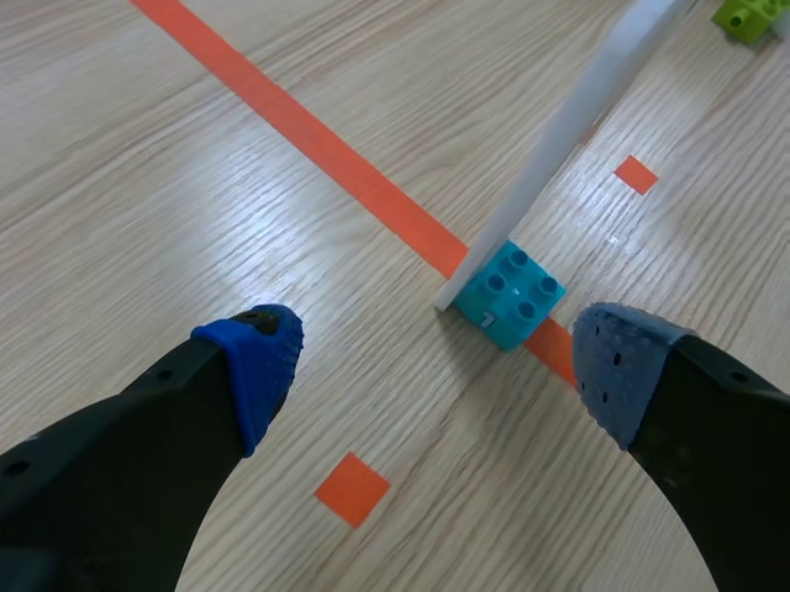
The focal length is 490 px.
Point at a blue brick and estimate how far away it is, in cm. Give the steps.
Pixel: (511, 296)
Opposite edges: (481, 329), (538, 265)
Span in the image = sqrt((538 - 481)^2 + (329 - 265)^2) = 86 px
Real span ≈ 3.5 cm
Depth = focal length * real span / span in the image = 490 * 3.5 / 86 = 19.9 cm
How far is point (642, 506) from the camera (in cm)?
19.1
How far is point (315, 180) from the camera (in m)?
0.226
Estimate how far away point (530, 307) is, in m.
0.192
